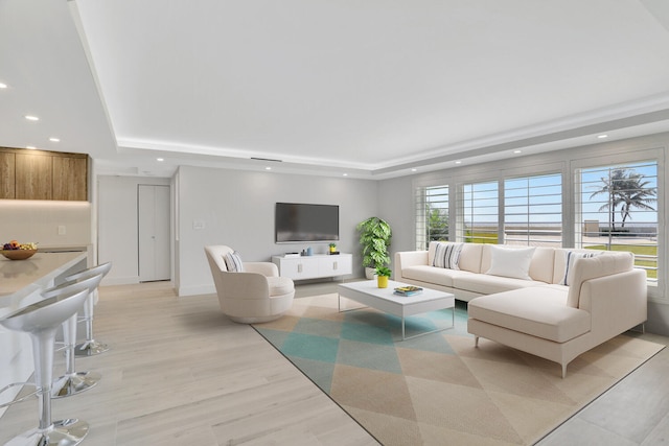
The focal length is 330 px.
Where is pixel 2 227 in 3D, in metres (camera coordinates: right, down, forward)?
(-4.67, 0.06, 4.71)

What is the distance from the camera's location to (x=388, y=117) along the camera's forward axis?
159 inches

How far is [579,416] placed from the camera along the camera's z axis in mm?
2184

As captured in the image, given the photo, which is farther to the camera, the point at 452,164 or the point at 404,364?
the point at 452,164

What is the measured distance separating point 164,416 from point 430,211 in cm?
565

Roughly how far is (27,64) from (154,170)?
14.3 feet

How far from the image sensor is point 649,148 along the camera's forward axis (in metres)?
3.86

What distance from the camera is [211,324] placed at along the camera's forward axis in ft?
13.7

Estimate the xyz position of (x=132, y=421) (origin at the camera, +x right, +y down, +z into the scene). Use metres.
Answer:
(-1.31, 1.28, 2.16)

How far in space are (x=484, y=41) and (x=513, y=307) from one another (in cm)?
228

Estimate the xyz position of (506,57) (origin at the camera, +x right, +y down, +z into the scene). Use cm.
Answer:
(133, -127, 258)

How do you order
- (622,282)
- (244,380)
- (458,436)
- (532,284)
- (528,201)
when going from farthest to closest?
1. (528,201)
2. (532,284)
3. (622,282)
4. (244,380)
5. (458,436)

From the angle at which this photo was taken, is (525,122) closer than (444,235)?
Yes

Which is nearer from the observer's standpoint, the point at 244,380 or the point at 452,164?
the point at 244,380

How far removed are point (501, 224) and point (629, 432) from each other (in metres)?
3.75

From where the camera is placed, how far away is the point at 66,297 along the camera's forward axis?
1.89 metres

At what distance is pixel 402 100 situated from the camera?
3496 mm

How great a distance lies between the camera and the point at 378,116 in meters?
4.01

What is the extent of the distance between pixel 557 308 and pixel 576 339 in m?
0.28

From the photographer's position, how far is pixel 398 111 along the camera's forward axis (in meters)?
3.82

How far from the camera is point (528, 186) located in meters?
5.10

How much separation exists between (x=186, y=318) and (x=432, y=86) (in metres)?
4.05

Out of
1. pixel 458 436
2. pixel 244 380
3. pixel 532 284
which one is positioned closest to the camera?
pixel 458 436
